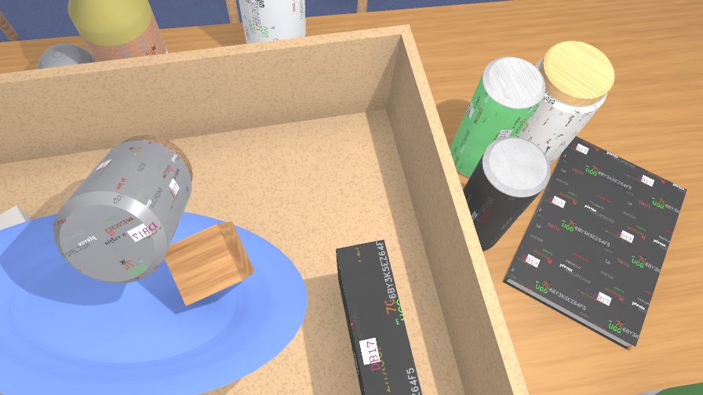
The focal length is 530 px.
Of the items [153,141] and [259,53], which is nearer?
[153,141]

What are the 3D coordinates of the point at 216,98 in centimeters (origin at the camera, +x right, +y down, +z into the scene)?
(-12.7, -9.4, 50.4)

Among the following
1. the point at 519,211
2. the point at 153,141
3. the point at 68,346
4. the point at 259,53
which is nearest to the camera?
the point at 68,346

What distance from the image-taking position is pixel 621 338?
1.564 ft

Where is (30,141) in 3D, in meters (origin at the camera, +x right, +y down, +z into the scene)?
(-0.303, -0.053, 0.505)

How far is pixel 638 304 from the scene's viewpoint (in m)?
0.491

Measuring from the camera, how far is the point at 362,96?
0.550m

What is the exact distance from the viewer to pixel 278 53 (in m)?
0.466

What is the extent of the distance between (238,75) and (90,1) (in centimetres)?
13.2

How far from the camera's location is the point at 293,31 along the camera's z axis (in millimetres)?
536

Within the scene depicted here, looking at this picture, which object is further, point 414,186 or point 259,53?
point 414,186

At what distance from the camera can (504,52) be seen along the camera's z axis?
0.627 metres

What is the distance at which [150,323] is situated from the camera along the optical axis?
37.9cm

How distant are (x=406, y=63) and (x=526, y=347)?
0.277 metres

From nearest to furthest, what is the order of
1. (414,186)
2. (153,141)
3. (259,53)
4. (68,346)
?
(68,346) < (153,141) < (259,53) < (414,186)

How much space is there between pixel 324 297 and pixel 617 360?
0.888ft

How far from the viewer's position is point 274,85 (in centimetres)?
50.5

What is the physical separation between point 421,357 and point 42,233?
337 mm

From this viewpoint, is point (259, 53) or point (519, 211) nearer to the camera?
point (519, 211)

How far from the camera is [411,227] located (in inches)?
20.62

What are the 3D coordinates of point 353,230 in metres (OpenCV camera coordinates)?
(0.002, 0.032, 0.519)

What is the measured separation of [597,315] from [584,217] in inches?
3.80

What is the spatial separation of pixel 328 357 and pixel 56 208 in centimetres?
29.6
